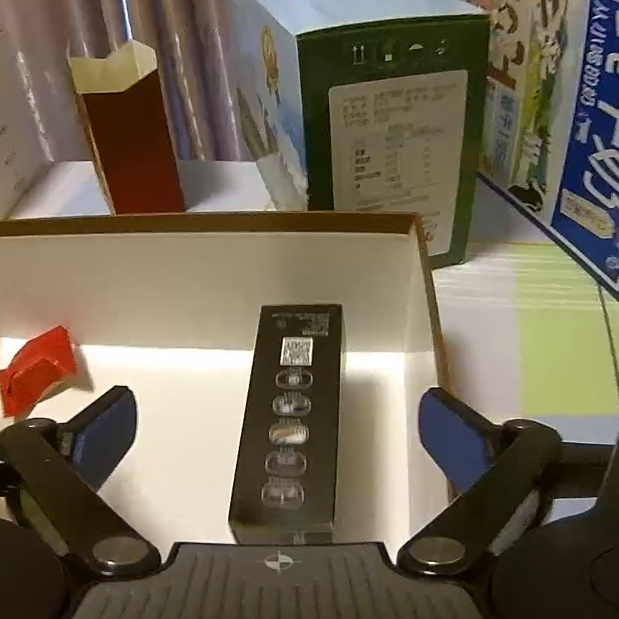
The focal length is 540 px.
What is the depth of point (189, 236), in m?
0.305
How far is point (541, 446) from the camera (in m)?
0.081
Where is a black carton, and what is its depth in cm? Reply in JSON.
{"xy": [288, 439], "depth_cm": 22.8}
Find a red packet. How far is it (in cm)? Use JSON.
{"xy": [45, 358], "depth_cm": 33.8}
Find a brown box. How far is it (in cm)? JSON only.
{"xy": [120, 91], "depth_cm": 40.3}
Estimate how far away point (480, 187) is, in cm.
49.0
